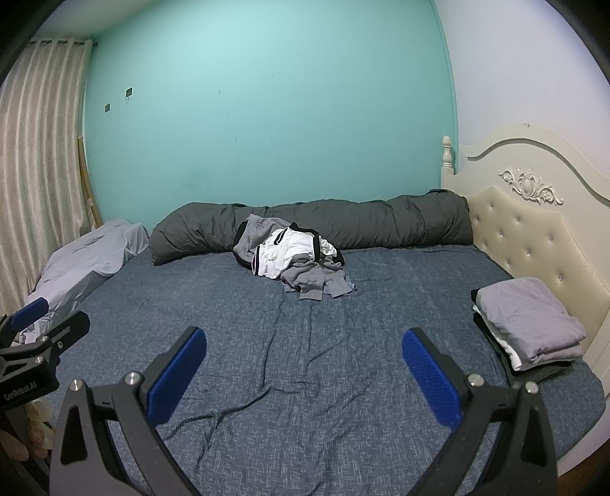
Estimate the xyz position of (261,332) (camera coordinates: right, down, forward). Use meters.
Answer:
(-0.124, 0.214, 0.665)

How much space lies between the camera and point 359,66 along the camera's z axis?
100.4 centimetres

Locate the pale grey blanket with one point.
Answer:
(80, 263)

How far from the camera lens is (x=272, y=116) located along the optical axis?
1188 mm

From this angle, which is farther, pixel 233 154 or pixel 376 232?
pixel 233 154

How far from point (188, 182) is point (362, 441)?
1615 mm

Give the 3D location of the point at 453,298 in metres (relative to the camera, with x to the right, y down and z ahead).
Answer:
(0.540, 0.135, 0.709)

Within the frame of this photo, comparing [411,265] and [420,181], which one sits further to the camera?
[420,181]

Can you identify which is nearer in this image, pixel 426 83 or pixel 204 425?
pixel 204 425

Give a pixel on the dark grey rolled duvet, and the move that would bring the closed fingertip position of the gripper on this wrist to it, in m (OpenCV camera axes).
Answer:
[400,221], offset (0.476, -0.225, 0.939)

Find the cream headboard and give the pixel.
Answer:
[534,214]

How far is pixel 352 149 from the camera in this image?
1255mm

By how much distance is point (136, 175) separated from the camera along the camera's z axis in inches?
52.68

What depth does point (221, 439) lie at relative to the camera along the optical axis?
0.362 meters

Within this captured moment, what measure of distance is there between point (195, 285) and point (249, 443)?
0.699 metres

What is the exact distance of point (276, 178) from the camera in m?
1.355

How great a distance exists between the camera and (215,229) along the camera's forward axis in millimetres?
1132

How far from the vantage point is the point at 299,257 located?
2.912 ft

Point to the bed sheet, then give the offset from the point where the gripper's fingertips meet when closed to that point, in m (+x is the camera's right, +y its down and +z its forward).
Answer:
(305, 343), offset (0.005, 0.194, 0.490)

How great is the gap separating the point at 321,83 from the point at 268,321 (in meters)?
1.295

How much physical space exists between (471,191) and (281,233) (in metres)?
1.023
